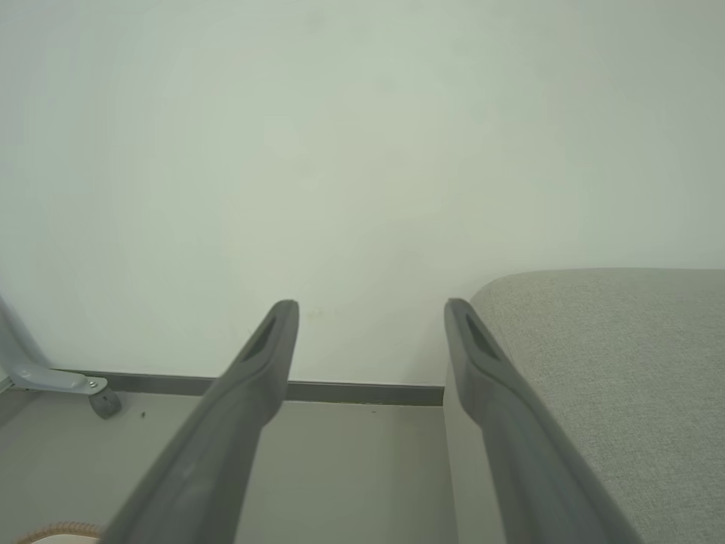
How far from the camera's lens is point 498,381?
0.258ft

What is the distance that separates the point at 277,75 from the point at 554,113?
0.35 m

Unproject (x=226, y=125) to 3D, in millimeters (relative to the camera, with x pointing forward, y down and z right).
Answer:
(524, -197, -183)

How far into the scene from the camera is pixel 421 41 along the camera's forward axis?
17.48 inches

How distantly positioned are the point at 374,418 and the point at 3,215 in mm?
734

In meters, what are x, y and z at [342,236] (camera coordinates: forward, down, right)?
(0.568, -0.054, -0.029)

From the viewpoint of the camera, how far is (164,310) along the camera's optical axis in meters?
0.68

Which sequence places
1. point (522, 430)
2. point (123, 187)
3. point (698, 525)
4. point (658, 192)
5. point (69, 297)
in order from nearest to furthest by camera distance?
point (522, 430) → point (698, 525) → point (658, 192) → point (123, 187) → point (69, 297)

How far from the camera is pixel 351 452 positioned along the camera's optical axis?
2.028ft

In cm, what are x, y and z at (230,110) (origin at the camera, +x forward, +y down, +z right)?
(51.5, -21.4, -17.4)

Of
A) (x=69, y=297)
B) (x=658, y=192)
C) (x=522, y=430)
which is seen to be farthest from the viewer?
(x=69, y=297)

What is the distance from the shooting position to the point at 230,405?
0.08 m

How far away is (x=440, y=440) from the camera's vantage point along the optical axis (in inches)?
24.51

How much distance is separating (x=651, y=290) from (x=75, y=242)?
846mm

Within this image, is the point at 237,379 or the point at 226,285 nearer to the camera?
the point at 237,379

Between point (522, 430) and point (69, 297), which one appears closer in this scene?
point (522, 430)

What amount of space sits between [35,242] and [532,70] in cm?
82.0

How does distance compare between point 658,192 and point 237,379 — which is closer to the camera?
point 237,379

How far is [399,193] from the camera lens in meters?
0.53

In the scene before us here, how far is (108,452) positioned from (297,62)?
71.3cm

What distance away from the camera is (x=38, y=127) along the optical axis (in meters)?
0.56

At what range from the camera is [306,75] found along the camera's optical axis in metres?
0.48

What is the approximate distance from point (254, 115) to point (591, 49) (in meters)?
0.42
